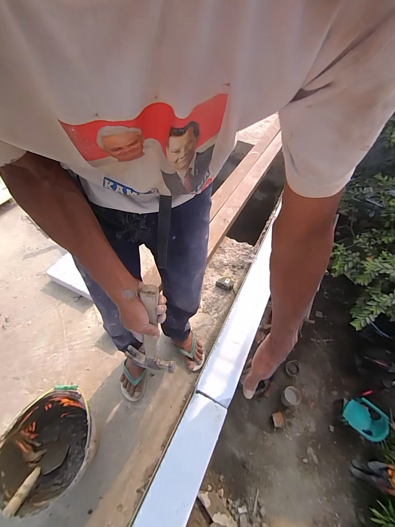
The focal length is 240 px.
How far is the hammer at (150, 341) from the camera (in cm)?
54.4
